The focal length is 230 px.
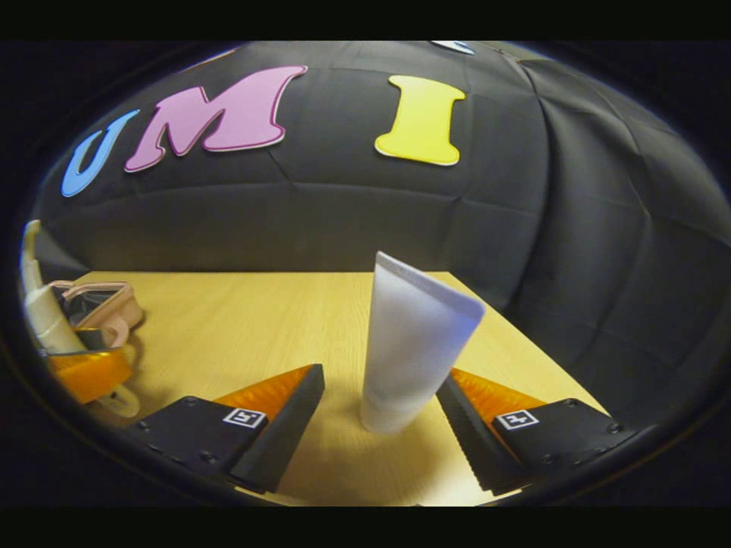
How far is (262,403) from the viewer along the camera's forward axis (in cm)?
8.4

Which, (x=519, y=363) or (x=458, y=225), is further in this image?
(x=458, y=225)

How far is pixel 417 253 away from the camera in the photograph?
47.4 centimetres

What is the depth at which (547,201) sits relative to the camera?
0.429 m

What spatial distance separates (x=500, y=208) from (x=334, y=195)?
0.358 meters

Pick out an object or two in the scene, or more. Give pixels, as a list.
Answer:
- desk (233, 335)

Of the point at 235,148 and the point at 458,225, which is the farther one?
the point at 458,225

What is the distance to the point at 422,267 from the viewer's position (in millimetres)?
501

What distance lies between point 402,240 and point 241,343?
353 mm

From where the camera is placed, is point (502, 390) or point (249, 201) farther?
point (249, 201)

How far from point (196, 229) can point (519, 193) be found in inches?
28.10

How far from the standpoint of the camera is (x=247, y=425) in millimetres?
58

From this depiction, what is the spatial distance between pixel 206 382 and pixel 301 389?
0.154 meters

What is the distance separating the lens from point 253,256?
42.7 cm

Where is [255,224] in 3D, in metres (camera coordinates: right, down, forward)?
(-0.207, -0.110, 0.387)

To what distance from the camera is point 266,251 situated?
0.425 meters

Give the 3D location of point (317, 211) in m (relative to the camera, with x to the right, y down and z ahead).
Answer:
(-0.087, -0.127, 0.395)

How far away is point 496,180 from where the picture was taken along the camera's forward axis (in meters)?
0.392
